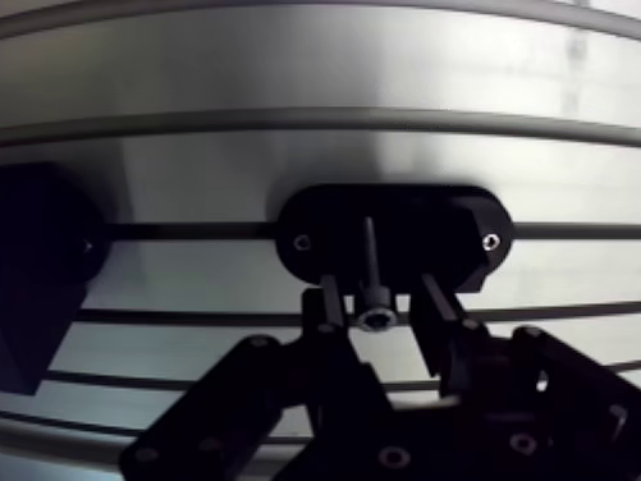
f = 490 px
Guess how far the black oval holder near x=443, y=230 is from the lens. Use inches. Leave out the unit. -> 7.8
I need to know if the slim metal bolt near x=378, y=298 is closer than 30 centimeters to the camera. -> yep
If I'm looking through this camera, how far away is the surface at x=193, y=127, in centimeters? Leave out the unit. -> 19.2
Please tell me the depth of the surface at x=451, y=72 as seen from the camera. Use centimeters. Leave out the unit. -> 17.8
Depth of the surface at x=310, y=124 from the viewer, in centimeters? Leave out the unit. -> 19.2
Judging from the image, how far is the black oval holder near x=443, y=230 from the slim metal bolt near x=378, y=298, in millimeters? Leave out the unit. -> 47
